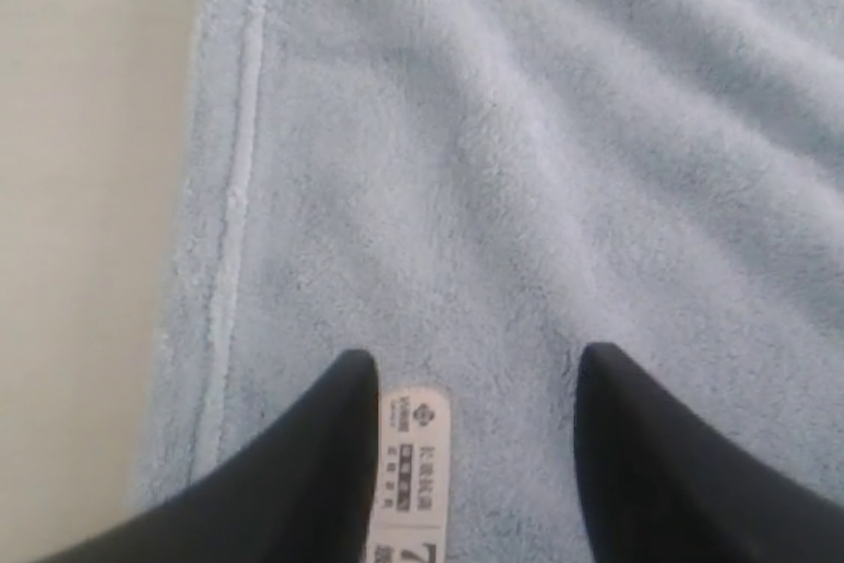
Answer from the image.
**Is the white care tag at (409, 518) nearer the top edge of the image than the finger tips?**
No.

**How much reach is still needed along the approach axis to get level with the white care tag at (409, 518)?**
Looking down the gripper's axis, the fingertips are behind the white care tag at (409, 518) by 67 millimetres.

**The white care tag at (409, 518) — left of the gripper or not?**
Yes

